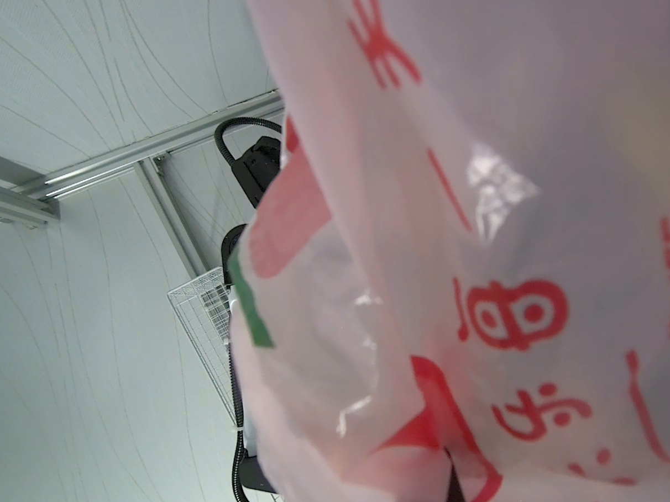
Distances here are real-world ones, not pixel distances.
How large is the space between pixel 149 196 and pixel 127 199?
0.037 m

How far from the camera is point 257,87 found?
758mm

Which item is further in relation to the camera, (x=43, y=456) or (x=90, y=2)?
(x=43, y=456)

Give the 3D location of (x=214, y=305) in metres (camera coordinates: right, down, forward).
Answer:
(-0.205, 0.093, 0.744)

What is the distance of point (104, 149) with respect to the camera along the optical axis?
0.753m

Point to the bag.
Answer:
(569, 168)

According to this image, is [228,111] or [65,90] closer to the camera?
[65,90]

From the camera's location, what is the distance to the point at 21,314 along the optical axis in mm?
760

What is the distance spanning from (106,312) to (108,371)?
0.094 m

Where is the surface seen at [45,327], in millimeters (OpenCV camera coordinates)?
(-463, 122, 757)

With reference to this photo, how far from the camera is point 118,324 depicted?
75.7cm

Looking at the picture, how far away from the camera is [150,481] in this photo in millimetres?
720

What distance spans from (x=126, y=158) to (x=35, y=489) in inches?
20.63

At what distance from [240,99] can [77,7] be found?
29.1 cm

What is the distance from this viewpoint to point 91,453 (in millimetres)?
728

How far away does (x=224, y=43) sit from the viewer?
0.629 metres

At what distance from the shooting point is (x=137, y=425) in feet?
2.407

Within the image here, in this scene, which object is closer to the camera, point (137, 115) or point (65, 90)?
point (65, 90)
